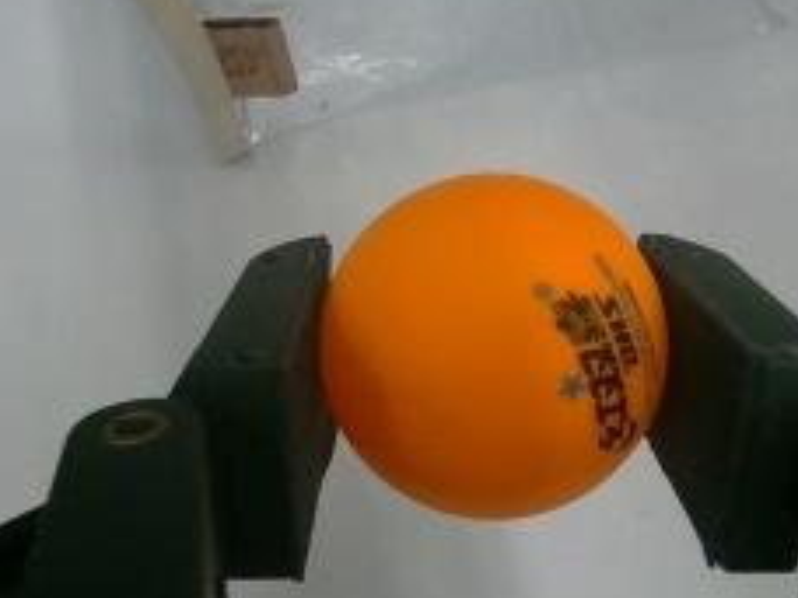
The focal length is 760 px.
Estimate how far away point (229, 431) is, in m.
0.08
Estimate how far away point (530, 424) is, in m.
0.08
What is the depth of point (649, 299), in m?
0.09
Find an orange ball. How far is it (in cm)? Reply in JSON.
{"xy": [495, 326], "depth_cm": 8.4}
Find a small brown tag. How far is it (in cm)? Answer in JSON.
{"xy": [246, 40], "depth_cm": 17.5}
